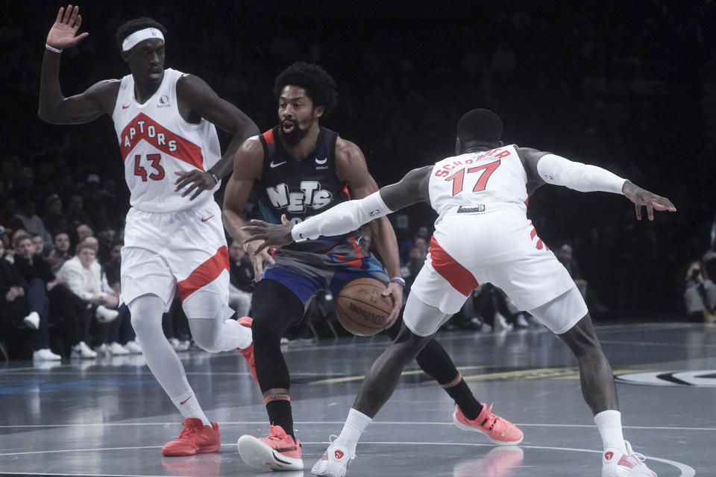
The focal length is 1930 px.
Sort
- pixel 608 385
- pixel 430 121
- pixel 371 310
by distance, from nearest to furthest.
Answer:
pixel 608 385, pixel 371 310, pixel 430 121

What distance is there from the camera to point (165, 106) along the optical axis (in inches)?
406

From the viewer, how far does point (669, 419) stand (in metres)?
11.0

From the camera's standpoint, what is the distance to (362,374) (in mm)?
17436

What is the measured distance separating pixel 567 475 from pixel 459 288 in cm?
94

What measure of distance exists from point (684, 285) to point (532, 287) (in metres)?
27.2

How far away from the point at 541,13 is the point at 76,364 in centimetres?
2116

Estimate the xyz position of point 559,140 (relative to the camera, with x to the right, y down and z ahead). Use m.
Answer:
(3.92, -1.91, 37.58)

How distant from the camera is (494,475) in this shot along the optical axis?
26.7 feet

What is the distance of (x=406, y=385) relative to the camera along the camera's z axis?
1530 cm

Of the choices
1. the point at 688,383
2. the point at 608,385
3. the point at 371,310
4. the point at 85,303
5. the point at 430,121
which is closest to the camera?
the point at 608,385

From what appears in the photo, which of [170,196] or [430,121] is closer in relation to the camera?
[170,196]

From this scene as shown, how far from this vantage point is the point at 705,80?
39.0 metres

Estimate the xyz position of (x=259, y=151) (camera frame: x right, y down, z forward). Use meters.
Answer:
(-0.50, -0.45, 9.94)

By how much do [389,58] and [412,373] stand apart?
22060 mm

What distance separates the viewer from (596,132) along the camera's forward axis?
124ft

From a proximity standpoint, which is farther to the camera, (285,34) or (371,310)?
(285,34)

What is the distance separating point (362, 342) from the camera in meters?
25.5

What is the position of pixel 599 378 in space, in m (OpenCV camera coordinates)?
(0.97, 0.57, 7.79)

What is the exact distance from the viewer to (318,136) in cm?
1004

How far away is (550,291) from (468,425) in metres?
2.33

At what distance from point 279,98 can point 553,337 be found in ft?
50.6

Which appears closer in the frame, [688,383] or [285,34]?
[688,383]
